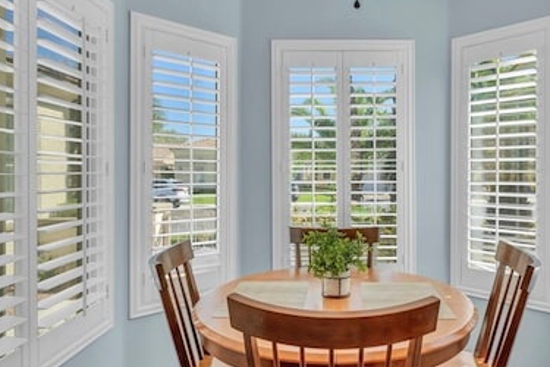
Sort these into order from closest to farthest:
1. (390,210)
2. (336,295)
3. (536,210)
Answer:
1. (336,295)
2. (536,210)
3. (390,210)

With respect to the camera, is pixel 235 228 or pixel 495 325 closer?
pixel 495 325

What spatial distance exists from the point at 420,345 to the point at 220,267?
7.42ft

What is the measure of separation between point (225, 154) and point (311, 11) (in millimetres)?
1235

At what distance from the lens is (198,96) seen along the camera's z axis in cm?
328

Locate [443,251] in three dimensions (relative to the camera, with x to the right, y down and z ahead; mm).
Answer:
(1251, 506, 3282)

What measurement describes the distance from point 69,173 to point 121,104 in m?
0.69

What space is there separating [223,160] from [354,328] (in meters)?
2.31

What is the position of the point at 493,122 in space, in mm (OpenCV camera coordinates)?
(1496, -417, 2978)

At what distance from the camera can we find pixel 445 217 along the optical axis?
3.29 meters

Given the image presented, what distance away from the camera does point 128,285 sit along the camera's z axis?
9.82ft

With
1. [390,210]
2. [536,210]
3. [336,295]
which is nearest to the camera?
[336,295]

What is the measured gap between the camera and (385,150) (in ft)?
10.8

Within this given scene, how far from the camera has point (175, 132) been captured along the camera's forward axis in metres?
3.16

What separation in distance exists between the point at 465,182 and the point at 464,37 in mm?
1044

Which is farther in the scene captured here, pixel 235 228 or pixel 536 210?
pixel 235 228

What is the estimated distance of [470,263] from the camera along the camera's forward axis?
10.2ft

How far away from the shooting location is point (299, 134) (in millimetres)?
3403

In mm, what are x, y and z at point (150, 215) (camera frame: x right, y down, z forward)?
(-764, 198, 3071)

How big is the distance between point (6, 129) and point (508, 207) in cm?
274

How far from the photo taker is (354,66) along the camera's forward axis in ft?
11.0

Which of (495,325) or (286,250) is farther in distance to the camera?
(286,250)

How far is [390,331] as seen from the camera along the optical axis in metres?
1.17
